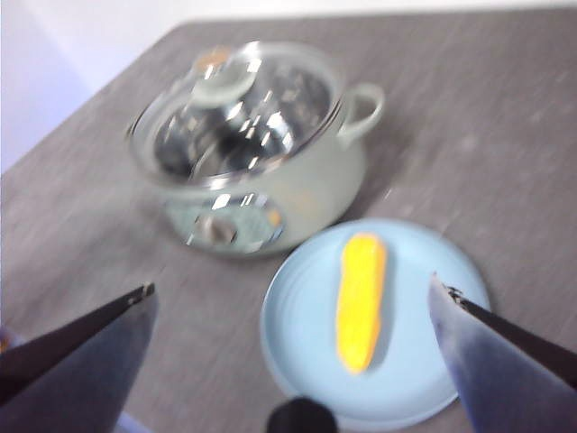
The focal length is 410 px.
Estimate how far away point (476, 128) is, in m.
0.501
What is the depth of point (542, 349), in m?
0.091
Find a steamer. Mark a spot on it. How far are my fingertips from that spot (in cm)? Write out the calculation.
Where the fingertips would meet: pixel (295, 293), depth ≈ 13.4 cm
Steamer: pixel (271, 172), depth ≈ 36.1 cm
Forward = object depth - fingertip depth = 36.1 - 13.4 = 22.7 cm
Right of the fingertips ≈ -2.1 cm
Down from the fingertips ≈ -6.4 cm
Distance = √(forward² + right² + down²) = √(22.7² + (-2.1)² + (-6.4)²) = 23.7 cm
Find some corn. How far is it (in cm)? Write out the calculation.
Location: (360, 300)
Edge pixels: (353, 373), (366, 233)
Span in pixels = √((366 - 353)² + (373 - 233)²) = 141 px
Real span ≈ 13.0 cm
Distance from the camera = focal length × real span / span in pixels = 410 × 13.0 / 141 = 37.8 cm
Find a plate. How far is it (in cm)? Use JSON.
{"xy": [302, 346], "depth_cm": 37.8}
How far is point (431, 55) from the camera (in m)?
0.622
